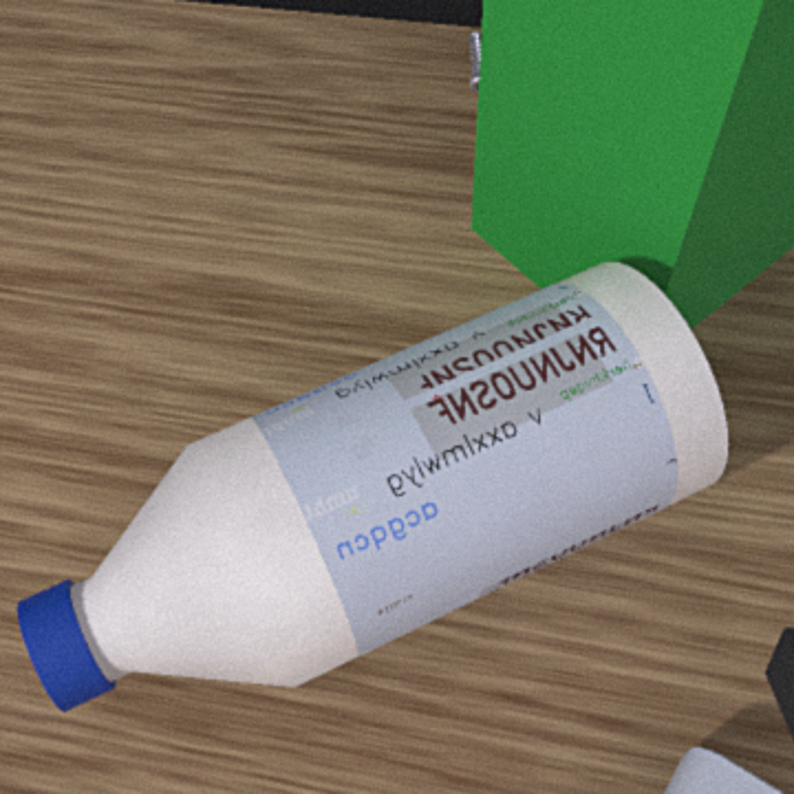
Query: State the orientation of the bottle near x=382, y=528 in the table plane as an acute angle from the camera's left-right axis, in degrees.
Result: 26 degrees
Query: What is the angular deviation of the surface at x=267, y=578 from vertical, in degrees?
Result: 58 degrees
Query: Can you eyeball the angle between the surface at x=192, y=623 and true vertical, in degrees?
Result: 41 degrees
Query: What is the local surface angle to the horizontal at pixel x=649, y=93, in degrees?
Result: 90 degrees
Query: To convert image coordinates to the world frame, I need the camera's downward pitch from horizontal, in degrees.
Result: 60 degrees
